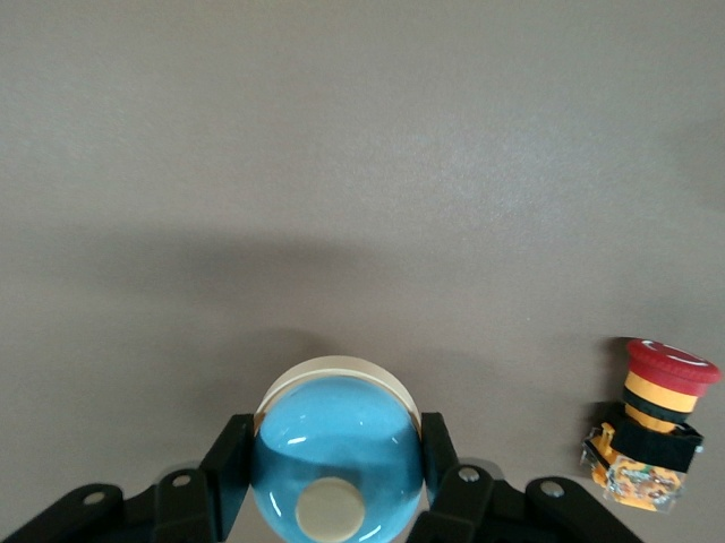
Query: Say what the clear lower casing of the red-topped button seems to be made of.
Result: Transparent plastic
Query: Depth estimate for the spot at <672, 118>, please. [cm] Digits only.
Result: 21.0
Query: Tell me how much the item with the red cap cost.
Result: Can't tell from the photo
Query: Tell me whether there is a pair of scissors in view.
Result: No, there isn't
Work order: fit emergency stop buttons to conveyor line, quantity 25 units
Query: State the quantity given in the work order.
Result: 25 units
